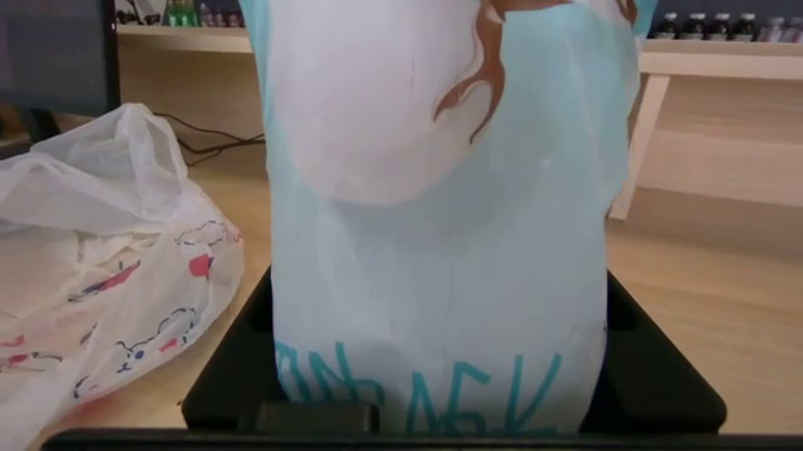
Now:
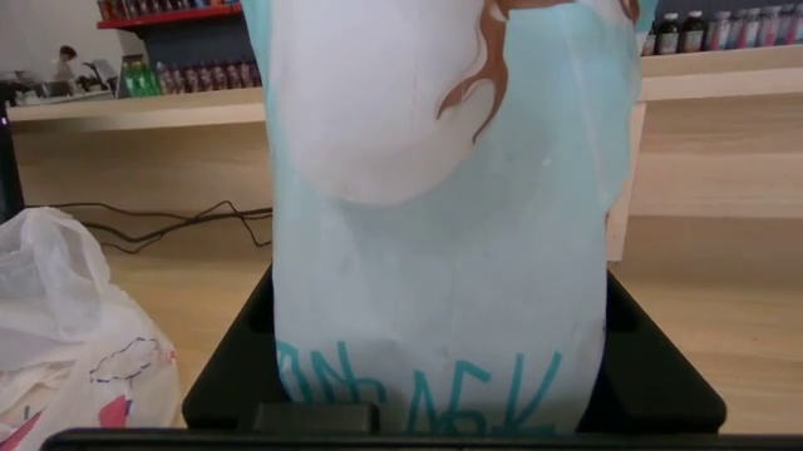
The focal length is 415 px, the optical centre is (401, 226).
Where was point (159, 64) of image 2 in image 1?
[203, 5]
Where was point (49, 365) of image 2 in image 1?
[135, 235]
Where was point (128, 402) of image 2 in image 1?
[210, 260]
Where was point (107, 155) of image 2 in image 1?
[172, 77]
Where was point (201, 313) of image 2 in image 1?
[255, 216]
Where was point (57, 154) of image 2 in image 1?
[127, 71]
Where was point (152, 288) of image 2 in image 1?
[211, 194]
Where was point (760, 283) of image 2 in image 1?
[742, 250]
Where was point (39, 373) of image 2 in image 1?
[127, 240]
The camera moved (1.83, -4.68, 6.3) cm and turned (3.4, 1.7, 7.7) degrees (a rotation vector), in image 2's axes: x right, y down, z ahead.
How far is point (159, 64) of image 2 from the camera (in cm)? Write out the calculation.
Match in image 1: (203, 5)
Lens distortion: small
Without the rotation = (203, 5) rotated by (-3.4, -1.7, -7.7) degrees = (167, 61)
Parallax in x = 167 - 159 = 8 px, too small to triangulate
Depth by eye ≈ 217.7 cm
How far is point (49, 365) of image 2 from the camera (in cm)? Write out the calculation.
Match in image 1: (135, 235)
Lens distortion: small
Without the rotation = (135, 235) rotated by (-3.4, -1.7, -7.7) degrees = (121, 297)
Parallax in x = 121 - 49 = 72 px
Pixels from centre = 121 - 401 = -280 px
Depth = (focal length * move right - pixels from centre * move ahead) / parallax = (415 * 1.83 - (-280) * 6.3) / 72 = (759.45 - (-1764)) / 72 = 2523.45 / 72 = 35.0 cm
